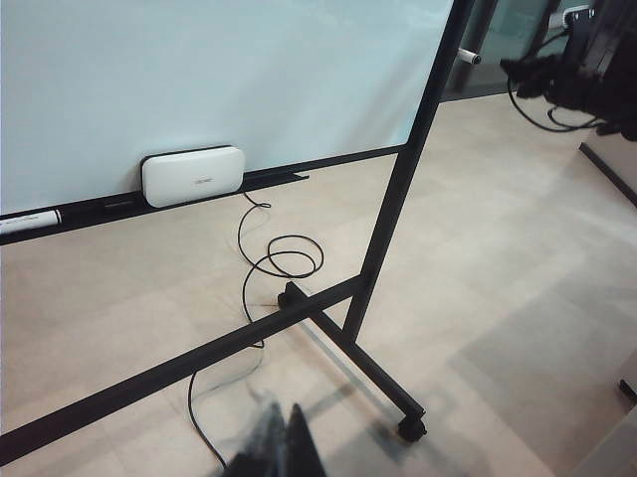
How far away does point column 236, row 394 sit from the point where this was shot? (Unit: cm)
112.7 cm
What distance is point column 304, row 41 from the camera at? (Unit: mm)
583 mm
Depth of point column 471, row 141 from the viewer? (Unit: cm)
299.0 cm
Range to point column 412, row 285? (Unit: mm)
1617 mm
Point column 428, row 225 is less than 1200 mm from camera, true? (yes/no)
no
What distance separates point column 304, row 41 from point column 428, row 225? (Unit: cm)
150.2 cm
